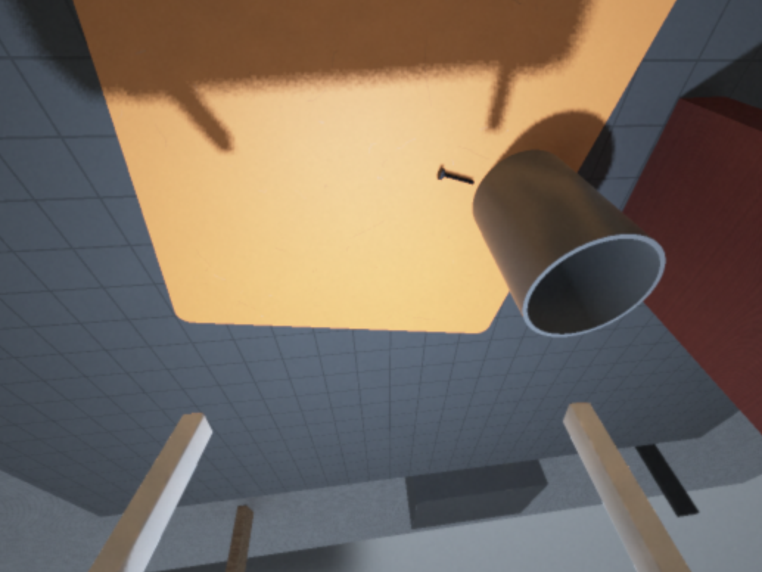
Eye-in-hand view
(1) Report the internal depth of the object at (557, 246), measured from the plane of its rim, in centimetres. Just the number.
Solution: 9
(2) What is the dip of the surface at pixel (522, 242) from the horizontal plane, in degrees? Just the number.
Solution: 89
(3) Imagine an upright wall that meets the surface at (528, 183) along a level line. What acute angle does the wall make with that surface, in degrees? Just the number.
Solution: 1
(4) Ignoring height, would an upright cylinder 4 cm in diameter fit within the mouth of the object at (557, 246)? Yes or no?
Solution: Yes
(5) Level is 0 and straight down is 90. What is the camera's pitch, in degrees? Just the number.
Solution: 47
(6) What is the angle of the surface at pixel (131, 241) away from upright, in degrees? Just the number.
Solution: 90
